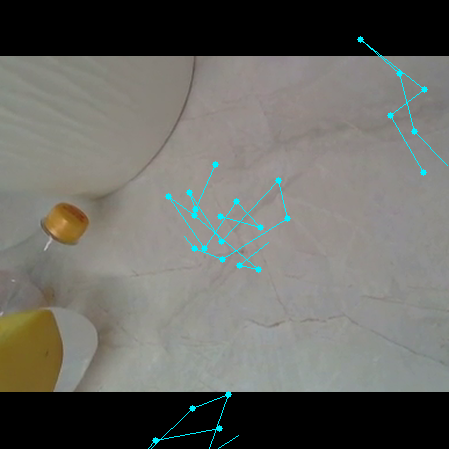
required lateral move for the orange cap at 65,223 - Left
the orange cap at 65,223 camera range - 35 centimetres
